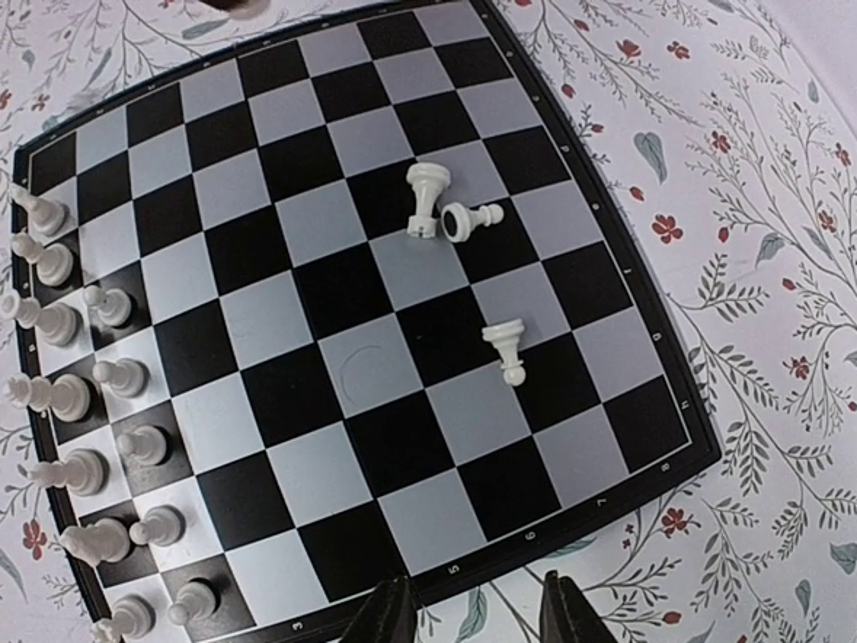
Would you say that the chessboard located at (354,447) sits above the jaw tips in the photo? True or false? True.
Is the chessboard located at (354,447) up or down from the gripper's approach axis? Down.
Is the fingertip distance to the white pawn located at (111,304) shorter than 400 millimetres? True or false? True.
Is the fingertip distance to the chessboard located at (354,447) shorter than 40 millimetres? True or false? False.
